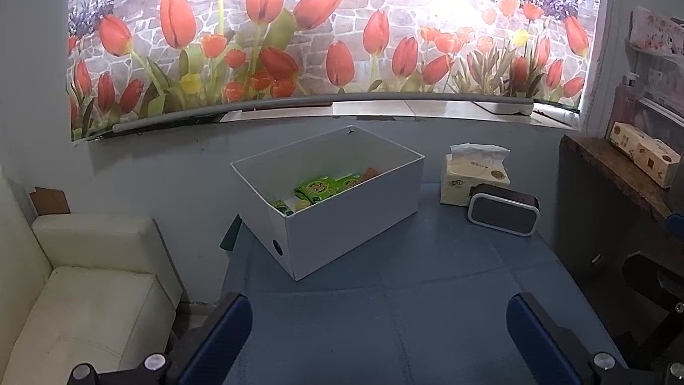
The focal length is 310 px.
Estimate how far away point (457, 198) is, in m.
0.62
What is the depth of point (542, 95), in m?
0.78
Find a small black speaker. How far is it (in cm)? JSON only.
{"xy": [494, 207], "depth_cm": 55.5}
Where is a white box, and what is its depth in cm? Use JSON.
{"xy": [304, 241], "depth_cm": 41.7}
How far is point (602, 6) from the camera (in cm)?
59.4
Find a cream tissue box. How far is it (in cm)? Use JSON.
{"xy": [469, 166], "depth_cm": 61.1}
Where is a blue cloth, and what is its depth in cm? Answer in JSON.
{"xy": [380, 382], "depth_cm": 31.9}
